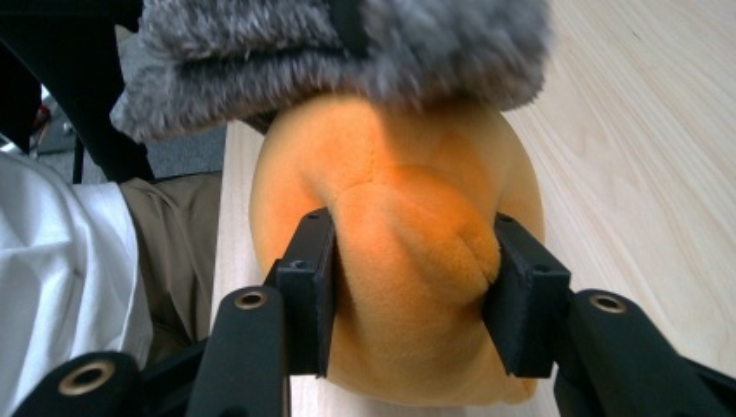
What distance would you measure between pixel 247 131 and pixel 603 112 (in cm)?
25.7

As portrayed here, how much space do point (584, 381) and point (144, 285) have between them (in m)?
0.319

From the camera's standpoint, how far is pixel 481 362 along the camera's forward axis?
0.091 metres

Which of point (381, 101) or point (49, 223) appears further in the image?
point (49, 223)

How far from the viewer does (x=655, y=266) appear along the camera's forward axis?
0.670 ft

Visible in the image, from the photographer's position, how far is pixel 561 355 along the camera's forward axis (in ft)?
0.225

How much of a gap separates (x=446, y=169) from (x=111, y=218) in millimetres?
322

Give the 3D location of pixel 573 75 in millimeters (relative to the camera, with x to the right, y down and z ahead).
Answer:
(162, -105, 295)

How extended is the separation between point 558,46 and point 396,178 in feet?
1.021

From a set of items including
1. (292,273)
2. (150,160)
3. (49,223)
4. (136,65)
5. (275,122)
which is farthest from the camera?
(136,65)

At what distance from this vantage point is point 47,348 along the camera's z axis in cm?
23.3

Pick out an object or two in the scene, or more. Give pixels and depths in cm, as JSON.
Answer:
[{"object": "grey cloth", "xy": [448, 49], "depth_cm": 8.1}, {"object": "orange plush", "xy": [408, 190], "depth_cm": 7.9}]

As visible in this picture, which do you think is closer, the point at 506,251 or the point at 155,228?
the point at 506,251

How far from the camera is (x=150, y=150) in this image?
116.8 centimetres

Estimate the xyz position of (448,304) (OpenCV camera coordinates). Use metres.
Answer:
(0.017, 0.021, 0.081)

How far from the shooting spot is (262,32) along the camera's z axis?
94 mm

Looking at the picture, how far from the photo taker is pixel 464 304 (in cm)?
8.2

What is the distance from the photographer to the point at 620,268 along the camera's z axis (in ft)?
0.671
